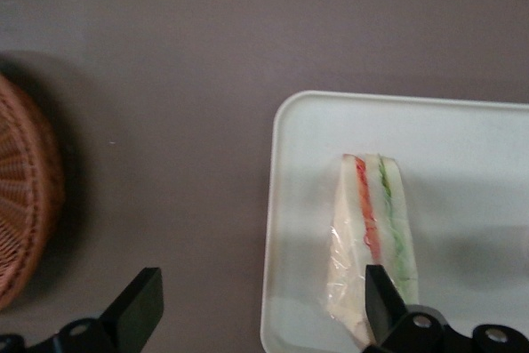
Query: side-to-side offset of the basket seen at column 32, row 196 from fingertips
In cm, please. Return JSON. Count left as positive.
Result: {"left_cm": 21.2}
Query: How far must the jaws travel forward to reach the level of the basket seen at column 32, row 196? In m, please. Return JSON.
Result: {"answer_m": 0.139}
